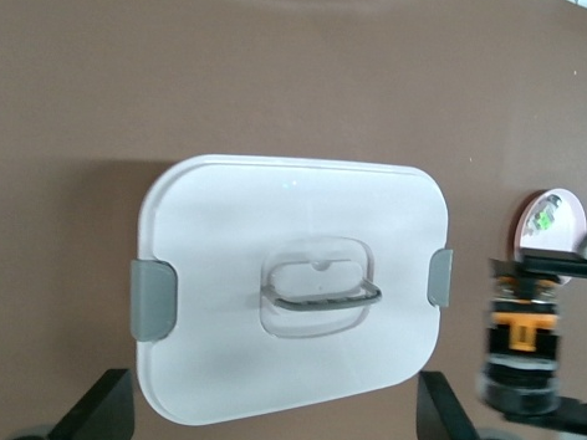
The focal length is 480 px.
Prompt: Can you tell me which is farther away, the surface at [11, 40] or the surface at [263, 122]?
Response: the surface at [263, 122]

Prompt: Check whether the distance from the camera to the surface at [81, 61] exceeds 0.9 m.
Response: no

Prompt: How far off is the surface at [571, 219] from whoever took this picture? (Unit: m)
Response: 0.863 m

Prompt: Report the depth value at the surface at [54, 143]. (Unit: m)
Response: 0.480 m

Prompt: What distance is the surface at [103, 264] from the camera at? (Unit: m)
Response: 0.515 m

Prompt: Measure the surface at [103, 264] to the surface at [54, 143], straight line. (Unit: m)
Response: 0.132 m

